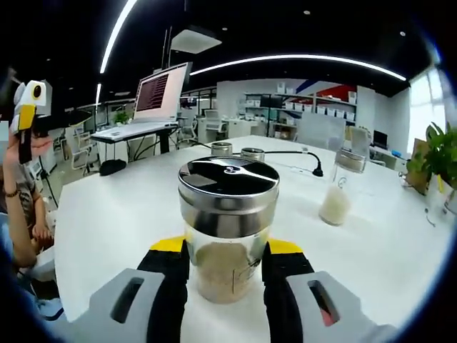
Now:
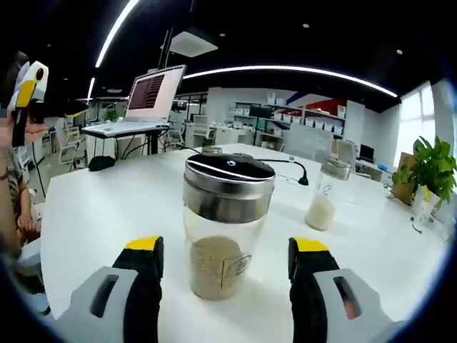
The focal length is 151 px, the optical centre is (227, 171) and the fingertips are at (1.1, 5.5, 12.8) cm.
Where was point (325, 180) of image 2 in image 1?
[340, 172]
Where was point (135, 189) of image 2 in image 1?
[146, 191]
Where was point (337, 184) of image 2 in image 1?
[352, 176]
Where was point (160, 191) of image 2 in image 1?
[171, 191]
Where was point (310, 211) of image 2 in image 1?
[325, 206]
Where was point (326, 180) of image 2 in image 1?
[341, 172]
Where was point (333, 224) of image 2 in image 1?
[349, 218]
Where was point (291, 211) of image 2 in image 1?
[305, 205]
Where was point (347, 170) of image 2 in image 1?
[362, 162]
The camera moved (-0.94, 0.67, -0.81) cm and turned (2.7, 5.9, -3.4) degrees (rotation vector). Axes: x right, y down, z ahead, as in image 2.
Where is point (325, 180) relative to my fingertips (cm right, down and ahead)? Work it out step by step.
Same point in image 1: (340, 172)
Lens distortion: too large to triangulate
Depth ≈ 20.6 cm
Right of the camera ≈ 16.0 cm
Down from the camera ≈ 1.5 cm
Offset = (right, down, depth) - fingertips = (16.0, 1.5, 20.6) - (1.1, 5.5, 12.8) = (14.9, -4.0, 7.8) cm
Between the fingers? no
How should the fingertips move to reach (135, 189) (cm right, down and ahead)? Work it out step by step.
Same point in image 1: (146, 191)
Lens distortion: too large to triangulate
Depth ≈ 28.1 cm
Right of the camera ≈ -19.8 cm
Down from the camera ≈ 3.8 cm
Offset = (right, down, depth) - fingertips = (-19.8, 3.8, 28.1) - (1.1, 5.5, 12.8) = (-20.9, -1.7, 15.3) cm
Between the fingers? no
